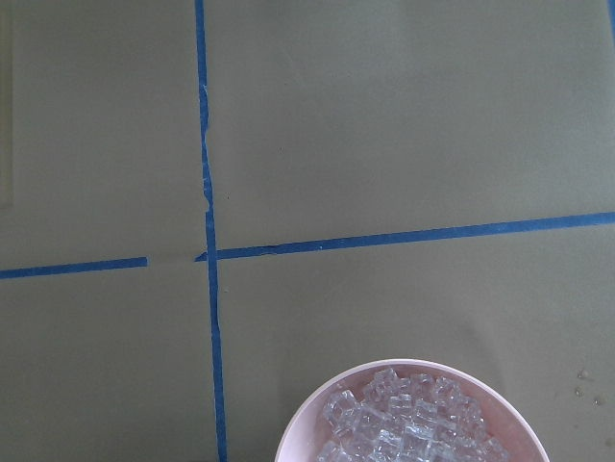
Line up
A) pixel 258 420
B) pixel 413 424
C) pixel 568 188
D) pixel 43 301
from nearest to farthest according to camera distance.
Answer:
pixel 413 424 → pixel 568 188 → pixel 258 420 → pixel 43 301

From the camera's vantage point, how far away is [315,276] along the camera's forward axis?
1.436 ft

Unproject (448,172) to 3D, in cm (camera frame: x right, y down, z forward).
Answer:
(13.3, -5.4, 42.3)

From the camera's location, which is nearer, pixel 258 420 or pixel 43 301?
pixel 258 420

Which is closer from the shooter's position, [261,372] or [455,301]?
[455,301]

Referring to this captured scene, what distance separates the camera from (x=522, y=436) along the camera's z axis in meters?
0.316

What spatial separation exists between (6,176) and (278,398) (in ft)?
1.308

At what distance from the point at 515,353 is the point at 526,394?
3.6 cm

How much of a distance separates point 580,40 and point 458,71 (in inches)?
4.40

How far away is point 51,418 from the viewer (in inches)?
18.78

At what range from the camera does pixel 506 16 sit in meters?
0.424

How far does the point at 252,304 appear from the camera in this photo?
447mm

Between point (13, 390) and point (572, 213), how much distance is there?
0.601 metres

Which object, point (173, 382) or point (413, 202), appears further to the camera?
point (173, 382)

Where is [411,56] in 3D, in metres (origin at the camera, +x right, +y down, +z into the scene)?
(0.101, -0.170, 0.438)

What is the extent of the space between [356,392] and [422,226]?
0.535 ft

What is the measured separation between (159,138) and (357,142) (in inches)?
8.44

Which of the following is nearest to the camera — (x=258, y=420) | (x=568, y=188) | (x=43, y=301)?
(x=568, y=188)

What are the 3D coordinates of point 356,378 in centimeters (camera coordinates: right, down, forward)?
(3.9, 12.2, 36.4)

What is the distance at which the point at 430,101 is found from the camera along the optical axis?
43.1 cm

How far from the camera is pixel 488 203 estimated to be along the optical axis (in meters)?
0.414

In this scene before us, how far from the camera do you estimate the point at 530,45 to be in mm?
418

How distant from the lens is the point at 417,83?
435mm
